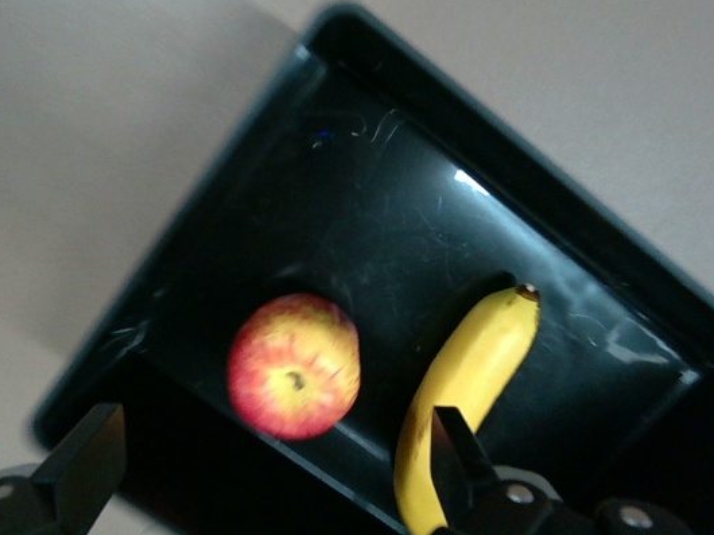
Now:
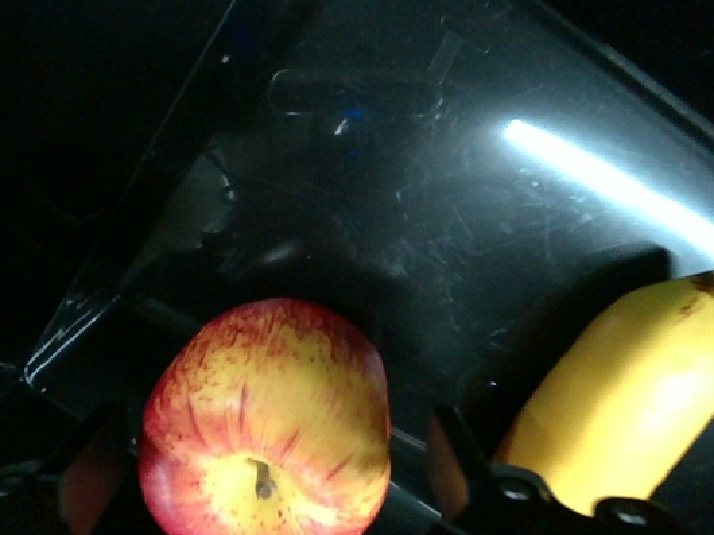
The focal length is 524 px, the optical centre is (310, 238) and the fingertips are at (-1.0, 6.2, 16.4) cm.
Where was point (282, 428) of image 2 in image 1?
[309, 352]
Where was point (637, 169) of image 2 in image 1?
[493, 228]
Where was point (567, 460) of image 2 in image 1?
[451, 381]
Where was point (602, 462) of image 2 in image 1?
[468, 381]
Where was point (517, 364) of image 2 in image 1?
[431, 335]
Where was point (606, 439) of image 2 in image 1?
[470, 369]
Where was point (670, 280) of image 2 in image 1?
[507, 288]
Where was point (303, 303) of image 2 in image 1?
[314, 296]
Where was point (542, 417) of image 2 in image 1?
[441, 361]
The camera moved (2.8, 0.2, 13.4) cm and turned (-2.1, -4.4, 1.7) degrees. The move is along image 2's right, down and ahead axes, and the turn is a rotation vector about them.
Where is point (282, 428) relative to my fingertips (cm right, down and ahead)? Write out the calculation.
Match in image 1: (309, 352)
Lens distortion: small
Without the rotation = (309, 352) rotated by (2.1, 4.4, -1.7) degrees = (352, 332)
Shift in y = 332 − 428 = -96 px
Pixels from centre = 332 − 238 = 94 px
Depth = (focal length × move down − pixels from centre × move ahead) ÷ shift = (524 × 0.2 − 94 × 13.4) ÷ (-96) = (104.8 − 1259.6) ÷ (-96) = -1154.8 ÷ (-96) = 12.0 cm
Right of the camera = (x − centre x) × depth ÷ focal length = (282 − 310) × 12.0 ÷ 524 = -0.6 cm
Down from the camera = (y − centre y) × depth ÷ focal length = (428 − 238) × 12.0 ÷ 524 = 4.4 cm
Offset = (right, down, depth) − fingertips = (-0.6, 4.4, 12.0) − (-1.0, 6.2, 16.4) = (0.4, -1.8, -4.4) cm
Would closing now pinch that exact spot? no
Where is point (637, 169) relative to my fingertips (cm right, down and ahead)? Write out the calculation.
Match in image 1: (493, 228)
Lens distortion: small
Without the rotation = (493, 228) rotated by (2.1, 4.4, -1.7) degrees = (539, 202)
Shift in x = 539 − 637 = -98 px
Pixels from centre = 539 − 310 = 229 px
Depth = (focal length × move right − pixels from centre × move ahead) ÷ shift = (524 × 2.8 − 229 × 13.4) ÷ (-98) = (1467.2 − 3068.6) ÷ (-98) = -1601.4 ÷ (-98) = 16.3 cm
Right of the camera = (x − centre x) × depth ÷ focal length = (637 − 310) × 16.3 ÷ 524 = 10.2 cm
Down from the camera = (y − centre y) × depth ÷ focal length = (169 − 238) × 16.3 ÷ 524 = -2.1 cm
Offset = (right, down, depth) − fingertips = (10.2, -2.1, 16.3) − (-1.0, 6.2, 16.4) = (11.2, -8.3, -0.1) cm
Would closing now pinch that exact spot? no
